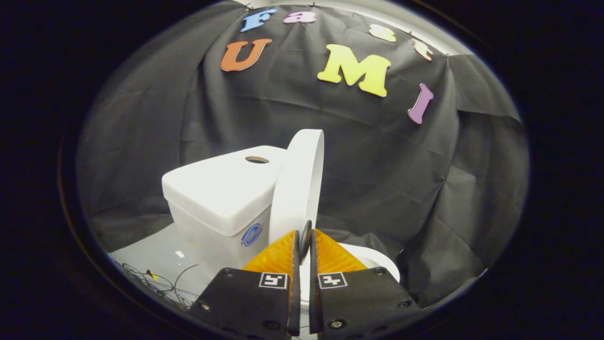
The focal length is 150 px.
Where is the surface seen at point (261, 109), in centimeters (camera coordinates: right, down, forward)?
(-26.1, -42.3, 79.3)

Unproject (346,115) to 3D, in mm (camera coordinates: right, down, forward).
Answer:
(225, -360, 774)

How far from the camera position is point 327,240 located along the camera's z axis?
0.119 m

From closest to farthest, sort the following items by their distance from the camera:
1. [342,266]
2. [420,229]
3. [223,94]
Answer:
1. [342,266]
2. [223,94]
3. [420,229]

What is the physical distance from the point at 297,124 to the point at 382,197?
0.779 m

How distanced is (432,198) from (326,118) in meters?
0.958

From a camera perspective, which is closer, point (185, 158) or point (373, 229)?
point (185, 158)

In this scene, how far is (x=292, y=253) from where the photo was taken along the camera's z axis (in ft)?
0.327

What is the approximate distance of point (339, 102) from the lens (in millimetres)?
747

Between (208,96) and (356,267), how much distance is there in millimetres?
1118

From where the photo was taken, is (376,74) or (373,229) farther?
(373,229)

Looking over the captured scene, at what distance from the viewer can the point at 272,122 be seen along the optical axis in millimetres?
821

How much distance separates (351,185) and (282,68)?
0.940 m

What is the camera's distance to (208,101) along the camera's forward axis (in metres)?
0.728

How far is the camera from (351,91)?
0.713 meters

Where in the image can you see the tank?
(222, 193)

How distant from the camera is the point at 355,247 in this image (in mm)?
483

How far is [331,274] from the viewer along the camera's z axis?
6.6 centimetres

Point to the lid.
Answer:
(299, 184)
